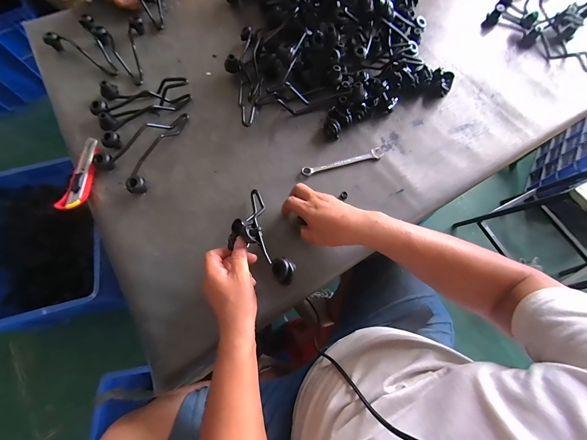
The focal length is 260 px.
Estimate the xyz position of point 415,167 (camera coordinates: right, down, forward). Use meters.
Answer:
(0.247, -0.106, 0.528)

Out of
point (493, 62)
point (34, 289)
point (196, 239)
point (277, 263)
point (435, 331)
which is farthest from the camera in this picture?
point (34, 289)

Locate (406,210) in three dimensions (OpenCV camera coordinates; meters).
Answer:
(0.212, -0.017, 0.492)

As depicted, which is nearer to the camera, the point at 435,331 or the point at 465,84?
the point at 435,331

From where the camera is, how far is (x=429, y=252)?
36.7 cm

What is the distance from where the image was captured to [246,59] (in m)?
0.575

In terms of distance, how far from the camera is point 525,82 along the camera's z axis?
0.635m

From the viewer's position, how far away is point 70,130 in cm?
52.6

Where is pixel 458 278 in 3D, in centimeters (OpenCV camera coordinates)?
(23.0, 8.2, 36.6)

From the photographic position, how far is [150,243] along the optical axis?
0.459 meters

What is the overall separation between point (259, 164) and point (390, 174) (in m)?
0.263

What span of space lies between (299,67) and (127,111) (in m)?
0.378

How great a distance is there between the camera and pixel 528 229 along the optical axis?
4.184 ft

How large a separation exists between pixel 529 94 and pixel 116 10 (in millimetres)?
1025

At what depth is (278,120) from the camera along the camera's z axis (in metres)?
0.567

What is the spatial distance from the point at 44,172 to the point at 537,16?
1.608 m

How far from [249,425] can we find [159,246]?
0.305m

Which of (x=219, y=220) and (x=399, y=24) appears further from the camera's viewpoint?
(x=399, y=24)

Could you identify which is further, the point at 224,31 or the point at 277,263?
the point at 224,31

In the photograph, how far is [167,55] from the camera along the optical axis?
2.032 feet

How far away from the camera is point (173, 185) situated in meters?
0.506

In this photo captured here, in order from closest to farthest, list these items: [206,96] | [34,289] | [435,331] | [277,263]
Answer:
[277,263] < [435,331] < [206,96] < [34,289]

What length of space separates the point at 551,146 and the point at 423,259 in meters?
1.648
